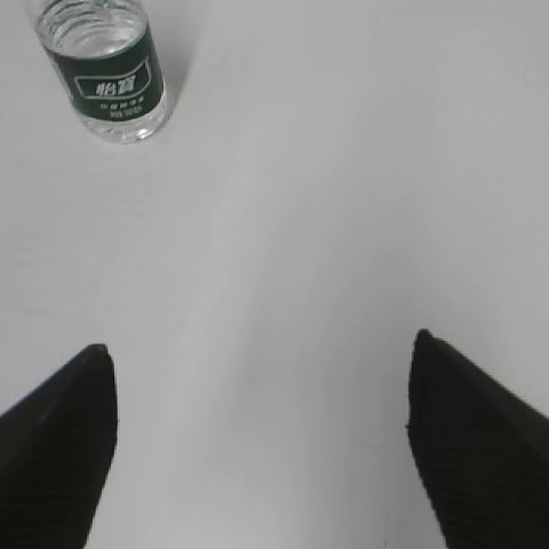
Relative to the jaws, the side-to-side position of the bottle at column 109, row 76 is 8 cm to the left.
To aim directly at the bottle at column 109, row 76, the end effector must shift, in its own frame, up.
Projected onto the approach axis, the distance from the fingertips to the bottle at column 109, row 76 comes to 23 cm.
